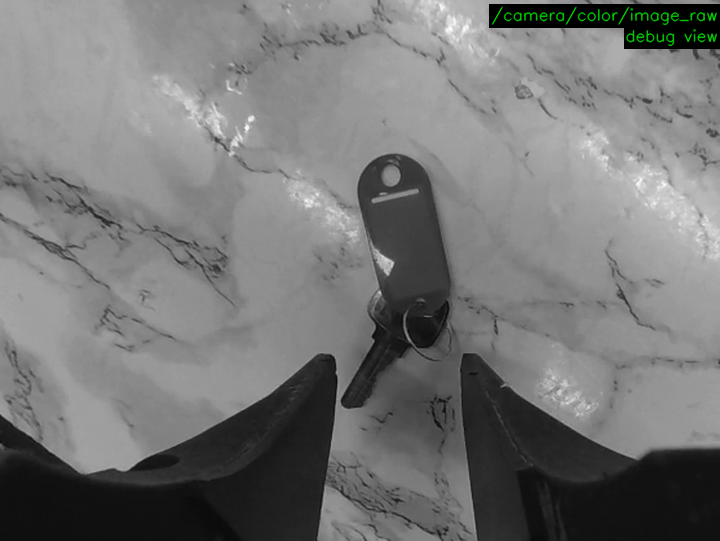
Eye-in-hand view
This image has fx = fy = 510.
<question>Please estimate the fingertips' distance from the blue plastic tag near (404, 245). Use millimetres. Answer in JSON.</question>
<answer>{"answer_mm": 35}</answer>
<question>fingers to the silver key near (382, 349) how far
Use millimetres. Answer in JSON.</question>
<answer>{"answer_mm": 16}</answer>
